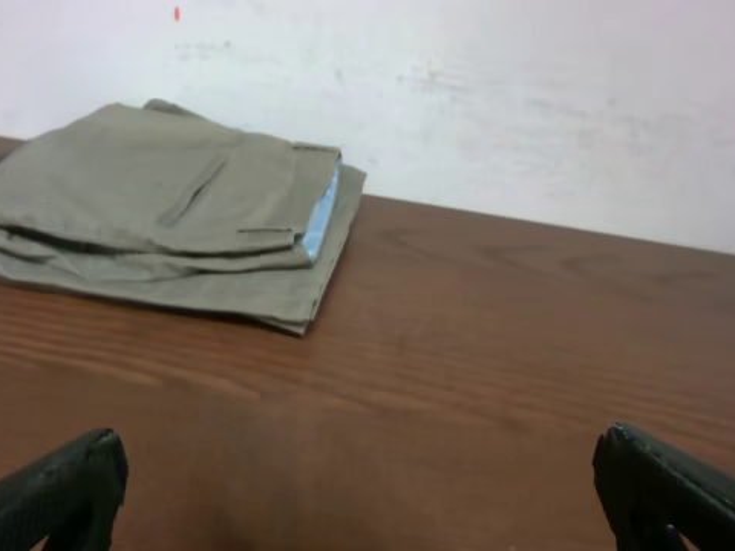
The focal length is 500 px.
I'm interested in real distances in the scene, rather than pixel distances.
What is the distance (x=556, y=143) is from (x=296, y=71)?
307 mm

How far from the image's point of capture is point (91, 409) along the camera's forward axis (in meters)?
0.28

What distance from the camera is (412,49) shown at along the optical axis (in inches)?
20.74

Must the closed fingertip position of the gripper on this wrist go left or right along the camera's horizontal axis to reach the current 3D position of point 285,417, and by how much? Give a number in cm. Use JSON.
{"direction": "left", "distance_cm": 4.8}

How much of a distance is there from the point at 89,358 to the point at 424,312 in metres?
0.25

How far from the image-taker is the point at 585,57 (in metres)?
0.53

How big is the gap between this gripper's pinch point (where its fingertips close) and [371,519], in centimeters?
18.8

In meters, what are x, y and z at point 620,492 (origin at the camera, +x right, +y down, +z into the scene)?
(0.045, 0.038, 0.088)

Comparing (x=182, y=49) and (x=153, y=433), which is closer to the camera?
(x=153, y=433)

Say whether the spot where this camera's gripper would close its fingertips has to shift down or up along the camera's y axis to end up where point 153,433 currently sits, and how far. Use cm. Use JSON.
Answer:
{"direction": "down", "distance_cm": 5.5}

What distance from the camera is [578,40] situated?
0.52m

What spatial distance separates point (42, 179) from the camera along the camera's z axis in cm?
40.2

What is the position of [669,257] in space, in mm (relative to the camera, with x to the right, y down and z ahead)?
(372, -22, 612)

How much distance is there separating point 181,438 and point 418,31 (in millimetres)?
450

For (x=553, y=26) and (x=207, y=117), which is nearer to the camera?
(x=553, y=26)

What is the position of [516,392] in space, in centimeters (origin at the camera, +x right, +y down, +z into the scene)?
(10.8, 8.5, 36.2)

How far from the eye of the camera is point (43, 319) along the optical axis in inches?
13.26

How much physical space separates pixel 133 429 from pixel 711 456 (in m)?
0.38

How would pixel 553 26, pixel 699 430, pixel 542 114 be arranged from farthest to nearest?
pixel 542 114, pixel 553 26, pixel 699 430

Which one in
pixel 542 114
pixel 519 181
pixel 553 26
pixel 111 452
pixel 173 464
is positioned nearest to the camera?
pixel 111 452

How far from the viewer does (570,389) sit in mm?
374

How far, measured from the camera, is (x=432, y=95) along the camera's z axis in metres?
0.55

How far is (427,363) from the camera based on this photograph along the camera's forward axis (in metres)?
0.37

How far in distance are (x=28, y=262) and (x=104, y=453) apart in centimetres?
34.7

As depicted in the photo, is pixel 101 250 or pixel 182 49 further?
pixel 182 49

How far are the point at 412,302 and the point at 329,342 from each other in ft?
0.32

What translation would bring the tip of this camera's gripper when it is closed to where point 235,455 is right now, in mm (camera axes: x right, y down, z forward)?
(-72, 67, 180)
